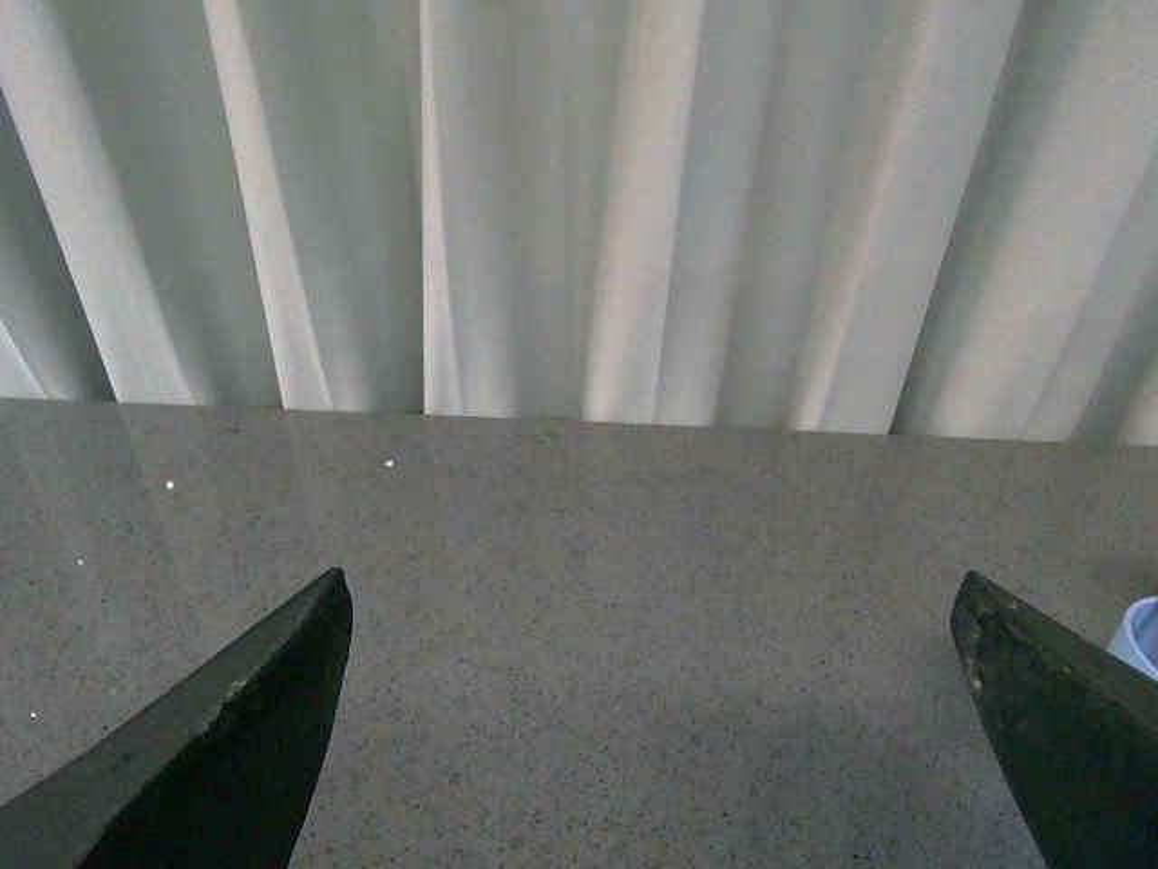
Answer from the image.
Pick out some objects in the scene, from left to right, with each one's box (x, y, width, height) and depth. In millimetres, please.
1. white curtain: [0, 0, 1158, 444], 561 mm
2. light blue cup: [1107, 597, 51, 84], 346 mm

